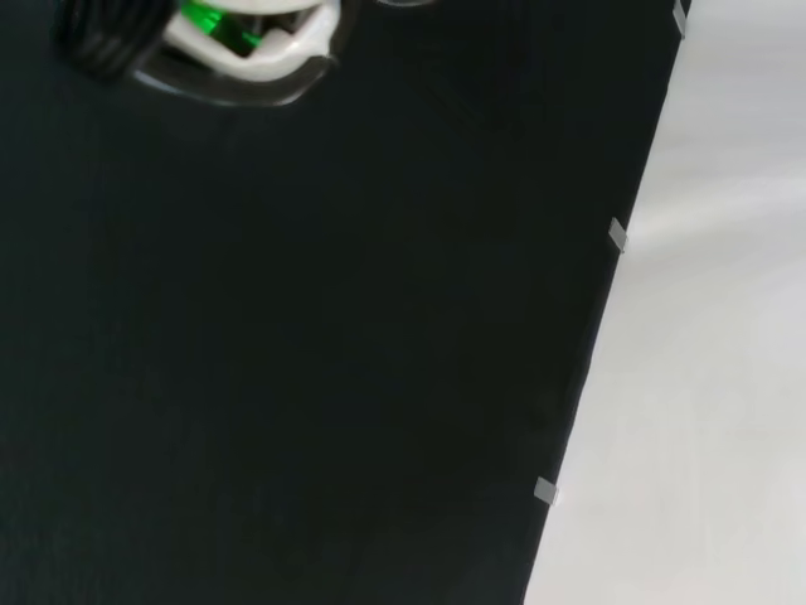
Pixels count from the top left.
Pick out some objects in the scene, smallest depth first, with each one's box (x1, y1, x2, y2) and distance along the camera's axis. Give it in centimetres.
gray tape piece: [534, 478, 558, 505]; 73.3 cm
gray tape piece: [610, 218, 627, 253]; 79.8 cm

